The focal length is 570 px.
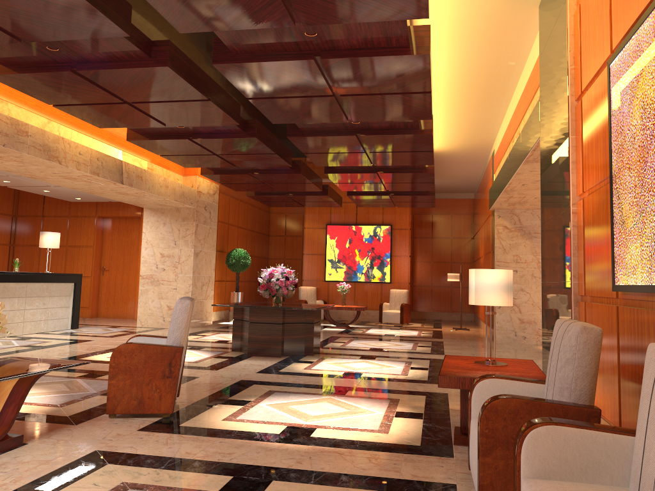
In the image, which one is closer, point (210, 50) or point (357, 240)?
point (210, 50)

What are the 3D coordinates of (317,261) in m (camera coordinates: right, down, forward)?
(-0.30, 1.18, 17.19)

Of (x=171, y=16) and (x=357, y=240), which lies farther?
(x=357, y=240)

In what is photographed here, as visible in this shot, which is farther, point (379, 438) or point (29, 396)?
point (29, 396)

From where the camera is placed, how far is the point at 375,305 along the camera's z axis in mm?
16714

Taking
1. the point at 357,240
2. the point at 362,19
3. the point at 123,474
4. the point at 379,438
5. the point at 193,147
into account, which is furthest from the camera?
the point at 357,240

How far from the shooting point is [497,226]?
11.7 metres

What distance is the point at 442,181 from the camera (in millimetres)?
16830

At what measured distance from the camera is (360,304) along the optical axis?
1681 cm

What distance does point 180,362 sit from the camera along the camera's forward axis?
4.63 meters

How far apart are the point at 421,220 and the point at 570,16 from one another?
14.2 m

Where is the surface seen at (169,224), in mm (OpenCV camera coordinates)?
(-3656, 44, 13142)

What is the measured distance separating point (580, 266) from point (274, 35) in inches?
131

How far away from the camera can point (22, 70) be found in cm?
613

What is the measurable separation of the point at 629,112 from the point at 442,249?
51.5 feet

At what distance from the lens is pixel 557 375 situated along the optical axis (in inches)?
118

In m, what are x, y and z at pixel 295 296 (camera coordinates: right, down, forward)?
(-1.09, 2.52, 19.45)

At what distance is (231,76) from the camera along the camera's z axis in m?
6.03

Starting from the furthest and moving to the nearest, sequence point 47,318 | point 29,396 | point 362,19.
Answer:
point 47,318 → point 29,396 → point 362,19

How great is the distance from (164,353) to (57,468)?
1.36 metres

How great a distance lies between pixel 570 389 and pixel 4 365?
3654 millimetres

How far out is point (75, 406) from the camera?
4.89 metres

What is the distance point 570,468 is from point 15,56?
6.20 meters
